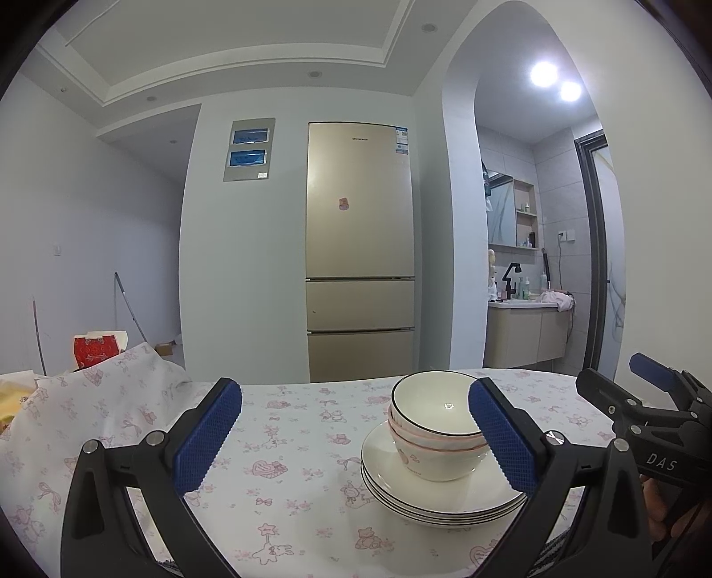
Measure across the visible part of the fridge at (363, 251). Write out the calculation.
Real size ≈ 51.8 cm
Edges: (305, 252), (413, 251)
Size in the image = sqrt((413 - 305)^2 + (252 - 251)^2) = 108 px
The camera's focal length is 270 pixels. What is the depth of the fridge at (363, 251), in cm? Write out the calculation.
Depth = focal length * real size / size in the image = 270 * 51.8 / 108 = 129.5 cm
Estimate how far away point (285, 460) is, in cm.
30.9
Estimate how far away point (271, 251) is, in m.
1.704
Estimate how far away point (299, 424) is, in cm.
41.3
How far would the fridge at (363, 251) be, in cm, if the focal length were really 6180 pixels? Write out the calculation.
Depth = focal length * real size / size in the image = 6180 * 51.8 / 108 = 2964.1 cm
